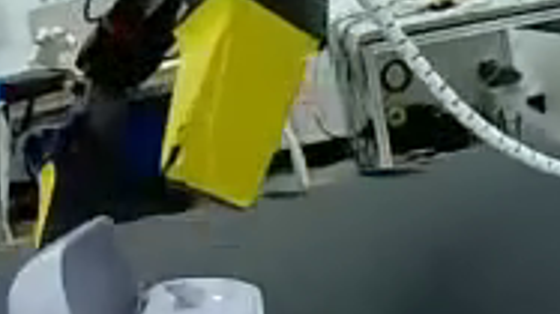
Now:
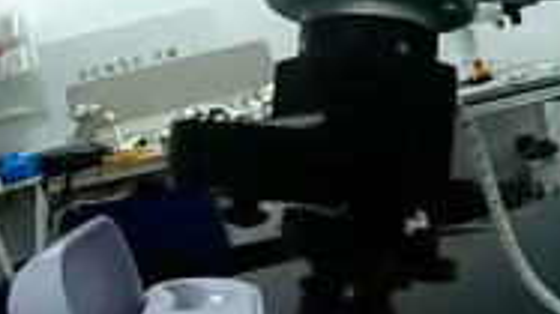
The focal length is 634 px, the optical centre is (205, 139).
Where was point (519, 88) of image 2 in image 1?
[482, 15]
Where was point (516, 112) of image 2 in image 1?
[478, 39]
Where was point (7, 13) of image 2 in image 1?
out of view
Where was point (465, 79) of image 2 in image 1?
[428, 5]
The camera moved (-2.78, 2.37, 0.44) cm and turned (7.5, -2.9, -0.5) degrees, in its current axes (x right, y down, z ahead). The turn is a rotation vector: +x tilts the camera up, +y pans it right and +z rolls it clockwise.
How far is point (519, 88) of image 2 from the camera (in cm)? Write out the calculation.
Same point in image 1: (482, 15)
Lens distortion: too large to triangulate
Depth by eye ≈ 203.5 cm
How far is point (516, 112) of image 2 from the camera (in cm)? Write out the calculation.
Same point in image 1: (478, 39)
Lens distortion: too large to triangulate
Depth by eye ≈ 285.9 cm
